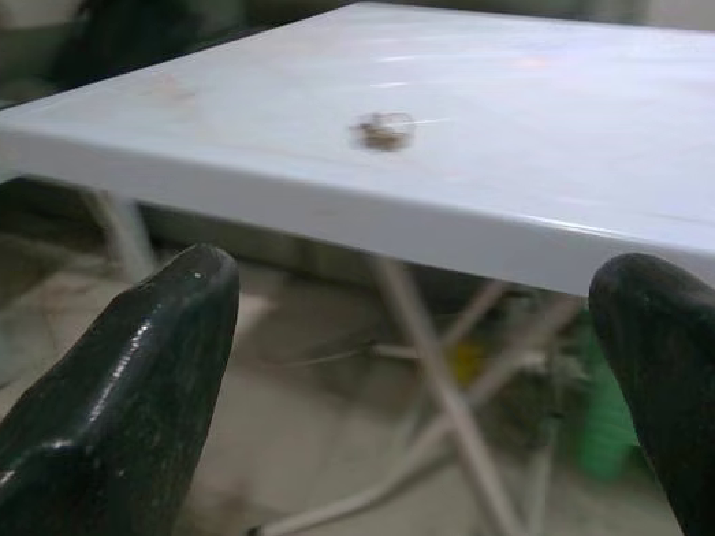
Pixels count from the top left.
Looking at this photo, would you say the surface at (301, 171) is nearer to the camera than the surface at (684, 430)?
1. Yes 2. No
2

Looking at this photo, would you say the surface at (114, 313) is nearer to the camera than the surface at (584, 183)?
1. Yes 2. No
1

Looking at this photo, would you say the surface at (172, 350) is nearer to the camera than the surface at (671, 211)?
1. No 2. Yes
2

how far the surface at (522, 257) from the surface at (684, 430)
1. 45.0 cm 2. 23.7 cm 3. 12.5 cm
2

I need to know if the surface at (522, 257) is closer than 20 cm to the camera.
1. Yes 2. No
2

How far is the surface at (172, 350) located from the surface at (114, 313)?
0.9 cm.

